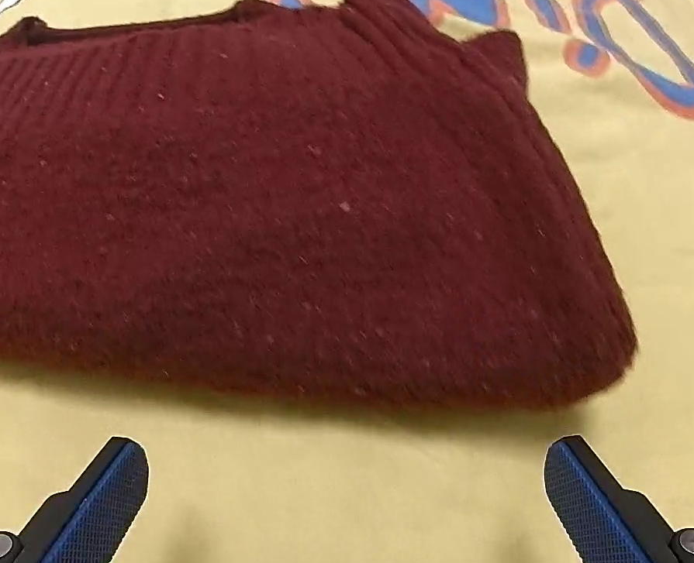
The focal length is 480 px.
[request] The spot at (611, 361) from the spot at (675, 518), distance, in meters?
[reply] 0.077 m
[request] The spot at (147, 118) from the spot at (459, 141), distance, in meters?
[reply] 0.138 m
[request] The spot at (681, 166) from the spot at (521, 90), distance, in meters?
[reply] 0.127 m
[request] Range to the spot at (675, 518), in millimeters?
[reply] 140 mm
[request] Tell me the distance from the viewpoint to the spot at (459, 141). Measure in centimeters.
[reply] 19.1 cm
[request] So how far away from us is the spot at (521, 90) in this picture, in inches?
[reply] 8.0 in
